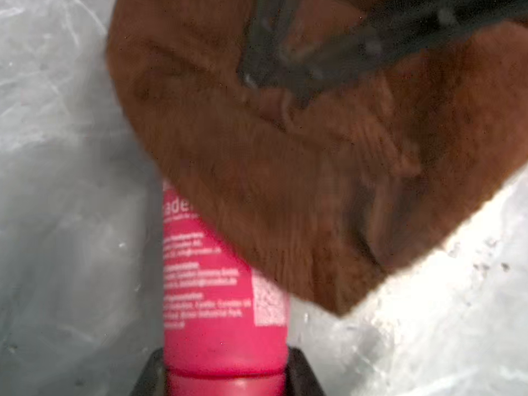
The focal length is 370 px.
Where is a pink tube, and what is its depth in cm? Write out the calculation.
Position in the image: (223, 305)
Endpoints: (164, 334), (286, 334)
Apparent span = 286 - 164 = 122 px
True span ≈ 2.9 cm
Depth = focal length · true span / apparent span = 370 · 2.9 / 122 = 8.8 cm
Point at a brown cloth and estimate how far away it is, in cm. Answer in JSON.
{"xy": [334, 188], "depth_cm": 10.4}
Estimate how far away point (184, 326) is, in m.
0.087
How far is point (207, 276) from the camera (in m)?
0.088
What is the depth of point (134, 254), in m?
0.116
